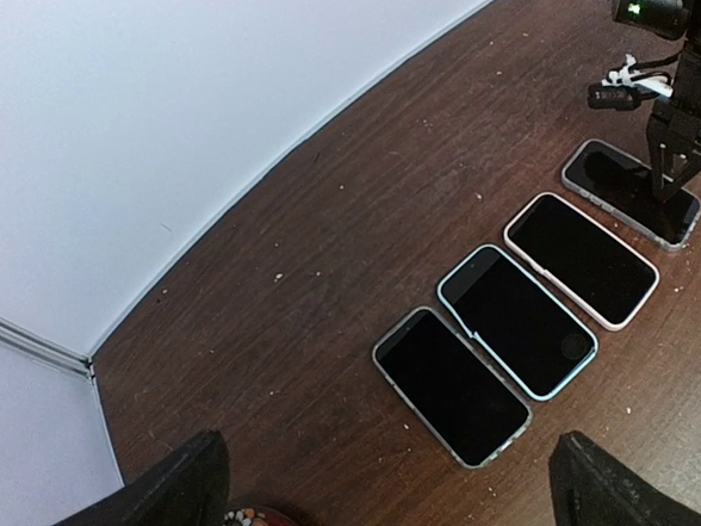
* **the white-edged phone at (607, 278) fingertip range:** 31 cm.
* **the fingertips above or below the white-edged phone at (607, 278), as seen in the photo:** Below.
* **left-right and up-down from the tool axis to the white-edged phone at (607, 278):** 20 cm right and 7 cm down.
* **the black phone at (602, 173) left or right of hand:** Right.
